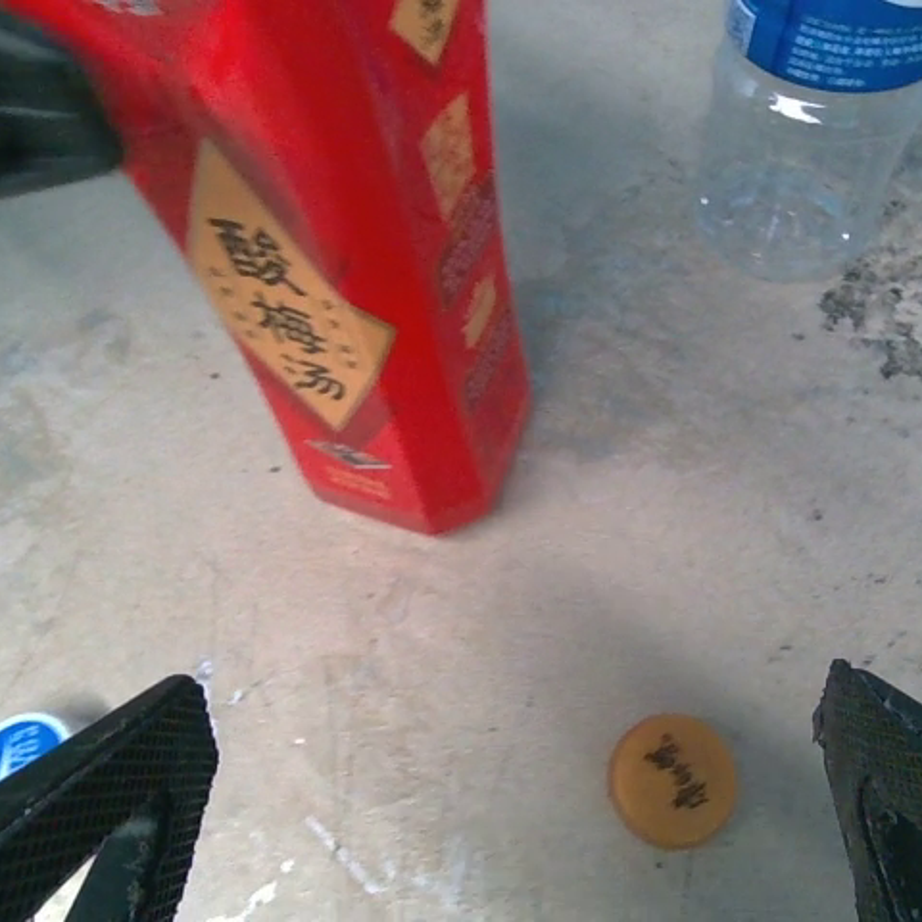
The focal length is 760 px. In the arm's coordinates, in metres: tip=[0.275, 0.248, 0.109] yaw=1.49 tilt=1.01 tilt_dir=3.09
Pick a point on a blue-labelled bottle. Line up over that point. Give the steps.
Blue-labelled bottle: pixel (824, 85)
Where the gripper would land: (540, 800)
Error right in the picture ≈ 0.082 m
Error up in the picture ≈ 0.164 m
Picture right, in the arm's axes = (cos(yaw), sin(yaw)) = (cos(1.49), sin(1.49)) = (0.081, 0.997)
Picture up, in the arm's axes = (-sin(yaw), cos(yaw)) = (-0.997, 0.081)
Move = error right × picture right + error up × picture up = 0.082 × (0.081, 0.997) + 0.164 × (-0.997, 0.081) = (-0.157, 0.095) m
Target = tip + move = (0.275, 0.248) + (-0.157, 0.095) = (0.118, 0.343) m
Length of the move = √((-0.157)² + 0.095²) = 0.184 m
Lined up to begin with (within 0.02 m)? 0.184 ≥ 0.02, so no
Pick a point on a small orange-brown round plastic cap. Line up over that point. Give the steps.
Small orange-brown round plastic cap: pixel (671, 763)
Where the gripper would land: (540, 800)
Error right in the picture ≈ 0.032 m
Error up in the picture ≈ 0.007 m
Picture right, in the arm's axes = (cos(yaw), sin(yaw)) = (cos(1.49), sin(1.49)) = (0.081, 0.997)
Picture up, in the arm's axes = (-sin(yaw), cos(yaw)) = (-0.997, 0.081)
Move = error right × picture right + error up × picture up = 0.032 × (0.081, 0.997) + 0.007 × (-0.997, 0.081) = (-0.004, 0.032) m
Target = tip + move = (0.275, 0.248) + (-0.004, 0.032) = (0.271, 0.280) m
Length of the move = √((-0.004)² + 0.032²) = 0.032 m
Lined up to begin with (within 0.02 m)? 0.032 ≥ 0.02, so no
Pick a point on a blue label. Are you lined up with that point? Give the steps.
Blue label: pixel (838, 47)
Where the gripper would land: (540, 800)
Error right in the picture ≈ 0.082 m
Error up in the picture ≈ 0.163 m
Picture right, in the arm's axes = (cos(yaw), sin(yaw)) = (cos(1.49), sin(1.49)) = (0.081, 0.997)
Picture up, in the arm's axes = (-sin(yaw), cos(yaw)) = (-0.997, 0.081)
Move = error right × picture right + error up × picture up = 0.082 × (0.081, 0.997) + 0.163 × (-0.997, 0.081) = (-0.156, 0.095) m
Target = tip + move = (0.275, 0.248) + (-0.156, 0.095) = (0.119, 0.343) m
Length of the move = √((-0.156)² + 0.095²) = 0.183 m
Lined up (within 0.02 m)? 0.183 ≥ 0.02, so no
